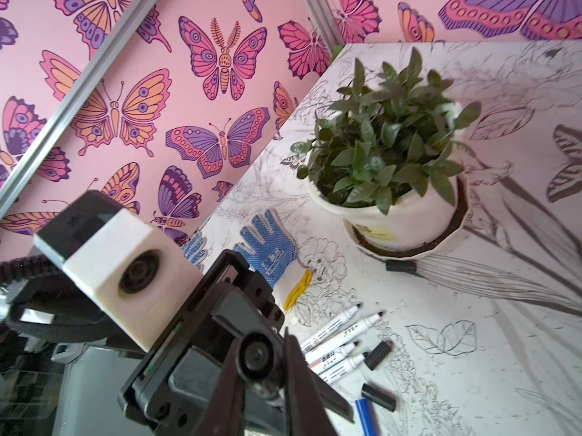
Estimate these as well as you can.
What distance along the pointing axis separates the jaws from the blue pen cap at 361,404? 10 centimeters
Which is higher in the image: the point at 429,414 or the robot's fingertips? The robot's fingertips
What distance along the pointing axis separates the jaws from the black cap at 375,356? 13 centimeters
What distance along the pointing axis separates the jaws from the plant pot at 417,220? 17 centimeters
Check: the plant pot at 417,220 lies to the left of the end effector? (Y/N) N
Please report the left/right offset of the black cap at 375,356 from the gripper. Right: 14 centimeters
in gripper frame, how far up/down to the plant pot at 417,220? Down: 4 centimeters
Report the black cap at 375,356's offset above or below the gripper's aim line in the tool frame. Down: 19 centimeters
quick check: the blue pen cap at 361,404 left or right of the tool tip Right
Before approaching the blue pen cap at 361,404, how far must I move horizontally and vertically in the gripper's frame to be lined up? Right: 12 centimeters, then down: 23 centimeters
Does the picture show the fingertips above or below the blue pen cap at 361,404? Above
